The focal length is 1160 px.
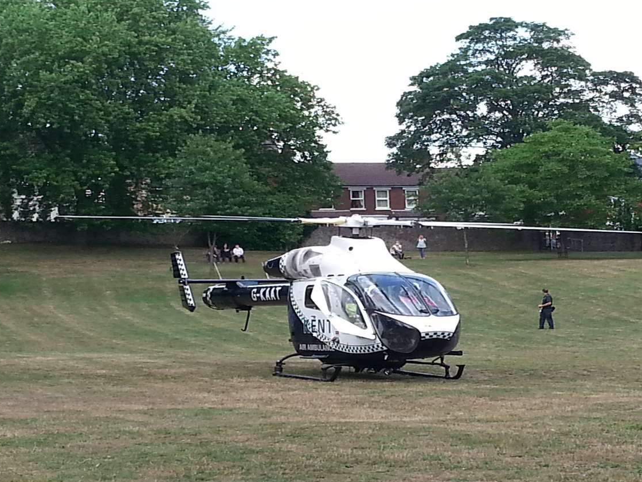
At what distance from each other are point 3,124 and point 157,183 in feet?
27.0

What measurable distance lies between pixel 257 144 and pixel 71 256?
11339 millimetres

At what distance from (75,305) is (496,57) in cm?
3996

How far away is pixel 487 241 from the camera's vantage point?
70895mm

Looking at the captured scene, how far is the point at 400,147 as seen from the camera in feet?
253

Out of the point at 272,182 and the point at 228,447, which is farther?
the point at 272,182

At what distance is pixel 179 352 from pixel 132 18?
33997mm

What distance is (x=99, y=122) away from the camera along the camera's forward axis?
56009 mm

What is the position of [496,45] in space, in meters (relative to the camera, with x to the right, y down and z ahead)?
(11.40, -12.70, 75.05)

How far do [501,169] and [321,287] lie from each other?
41910mm

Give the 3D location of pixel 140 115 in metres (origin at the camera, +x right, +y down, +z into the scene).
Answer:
(-9.24, -6.44, 59.93)

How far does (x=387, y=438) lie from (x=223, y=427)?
227 cm

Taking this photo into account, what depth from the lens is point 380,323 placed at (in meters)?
19.9

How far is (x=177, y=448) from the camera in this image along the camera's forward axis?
1163 cm

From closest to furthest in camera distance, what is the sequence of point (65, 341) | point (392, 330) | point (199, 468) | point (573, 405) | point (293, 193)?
point (199, 468) → point (573, 405) → point (392, 330) → point (65, 341) → point (293, 193)

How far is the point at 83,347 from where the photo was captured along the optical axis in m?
32.1

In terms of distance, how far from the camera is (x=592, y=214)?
6033 cm

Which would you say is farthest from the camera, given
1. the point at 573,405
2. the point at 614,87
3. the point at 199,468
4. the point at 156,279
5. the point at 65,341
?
the point at 614,87

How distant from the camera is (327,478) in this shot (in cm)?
971

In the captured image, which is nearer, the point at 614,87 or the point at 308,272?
the point at 308,272

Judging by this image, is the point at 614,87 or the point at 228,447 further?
the point at 614,87

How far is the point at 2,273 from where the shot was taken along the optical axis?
5192 cm

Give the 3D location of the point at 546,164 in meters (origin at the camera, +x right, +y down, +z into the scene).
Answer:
(11.75, -3.96, 60.13)
